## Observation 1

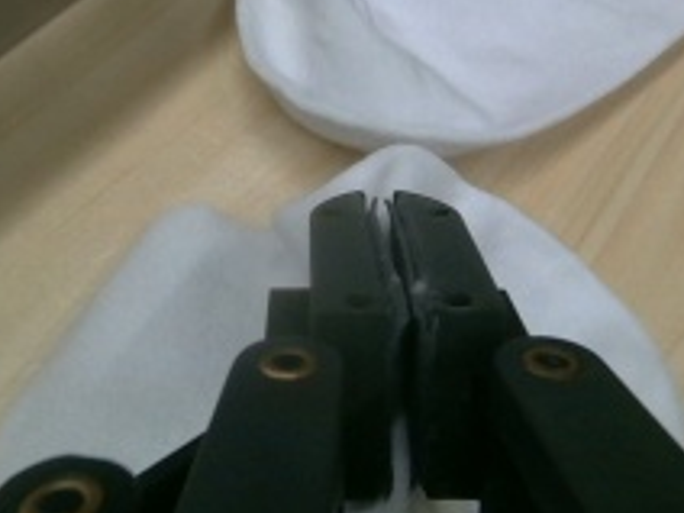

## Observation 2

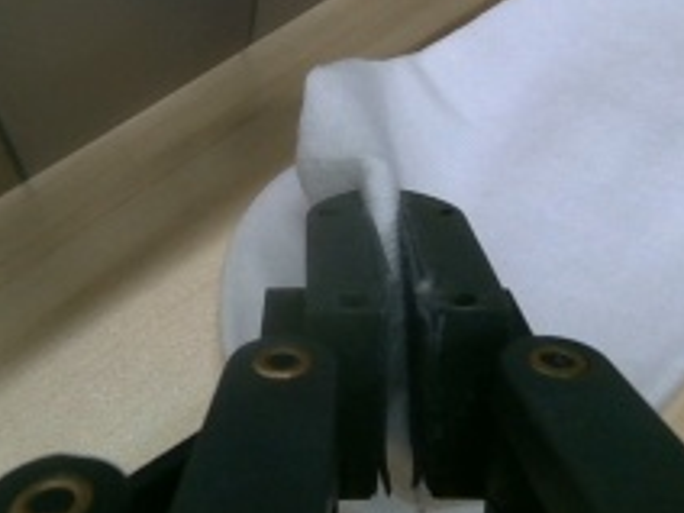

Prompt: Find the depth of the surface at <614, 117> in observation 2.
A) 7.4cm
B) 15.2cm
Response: B

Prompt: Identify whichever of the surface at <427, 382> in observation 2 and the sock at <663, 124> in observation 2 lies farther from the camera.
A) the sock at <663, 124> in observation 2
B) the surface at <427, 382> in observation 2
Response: A

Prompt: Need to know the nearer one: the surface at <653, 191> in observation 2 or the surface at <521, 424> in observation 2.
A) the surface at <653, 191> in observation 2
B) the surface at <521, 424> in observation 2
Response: B

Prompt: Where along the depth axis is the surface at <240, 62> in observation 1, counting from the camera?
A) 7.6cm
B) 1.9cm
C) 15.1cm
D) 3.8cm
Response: C

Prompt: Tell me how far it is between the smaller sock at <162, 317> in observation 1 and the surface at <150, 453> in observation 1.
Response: 2.1cm

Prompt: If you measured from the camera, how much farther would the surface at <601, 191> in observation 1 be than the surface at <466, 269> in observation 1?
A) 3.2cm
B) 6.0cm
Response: B

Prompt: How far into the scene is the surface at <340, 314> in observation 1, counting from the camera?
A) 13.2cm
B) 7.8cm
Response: B

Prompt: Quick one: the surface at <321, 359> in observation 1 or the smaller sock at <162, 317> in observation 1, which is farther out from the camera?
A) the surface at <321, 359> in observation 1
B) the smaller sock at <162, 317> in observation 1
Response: B

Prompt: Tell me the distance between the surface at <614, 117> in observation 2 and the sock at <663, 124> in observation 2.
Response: 1.1cm

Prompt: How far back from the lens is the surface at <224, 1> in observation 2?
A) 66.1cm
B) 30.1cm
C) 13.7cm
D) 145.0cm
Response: C

